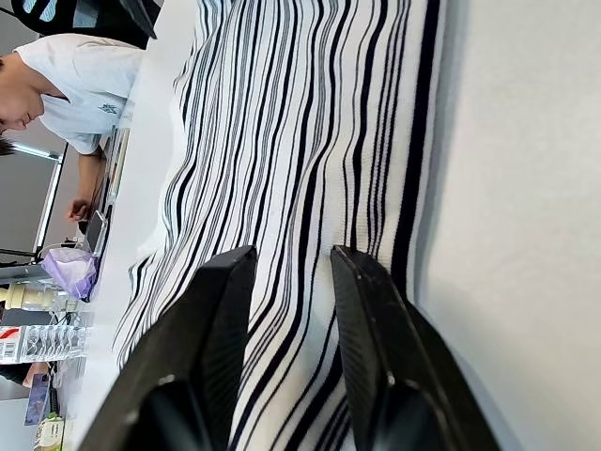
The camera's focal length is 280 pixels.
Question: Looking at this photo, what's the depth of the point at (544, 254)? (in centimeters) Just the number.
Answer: 6.5

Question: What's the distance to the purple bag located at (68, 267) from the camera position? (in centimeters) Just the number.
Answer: 60.1

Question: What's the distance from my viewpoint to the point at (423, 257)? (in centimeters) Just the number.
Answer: 8.2

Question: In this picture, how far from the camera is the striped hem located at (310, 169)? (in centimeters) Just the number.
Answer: 12.4

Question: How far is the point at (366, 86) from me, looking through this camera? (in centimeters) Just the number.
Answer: 10.7

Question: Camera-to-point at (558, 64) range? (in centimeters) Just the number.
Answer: 6.9

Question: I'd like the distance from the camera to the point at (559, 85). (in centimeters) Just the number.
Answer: 6.8

